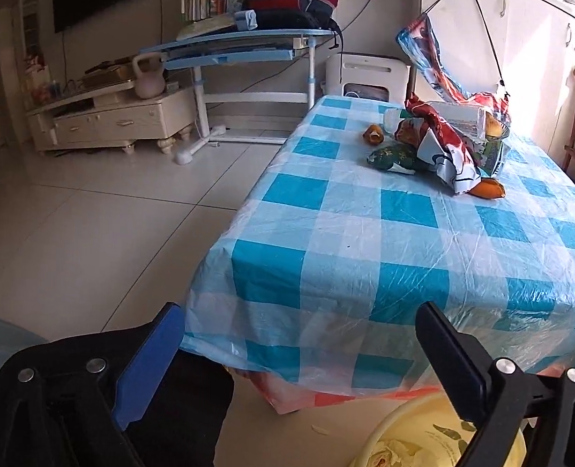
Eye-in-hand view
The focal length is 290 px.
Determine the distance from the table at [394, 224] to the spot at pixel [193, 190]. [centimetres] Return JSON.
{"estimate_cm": 101.8}

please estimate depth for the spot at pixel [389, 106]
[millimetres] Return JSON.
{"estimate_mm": 527}

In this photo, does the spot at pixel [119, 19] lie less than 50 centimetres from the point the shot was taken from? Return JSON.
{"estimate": false}

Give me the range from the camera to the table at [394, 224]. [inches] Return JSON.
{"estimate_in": 9.4}

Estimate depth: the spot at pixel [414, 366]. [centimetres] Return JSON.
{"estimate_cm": 23.7}

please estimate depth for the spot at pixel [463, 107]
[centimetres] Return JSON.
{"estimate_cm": 32.4}

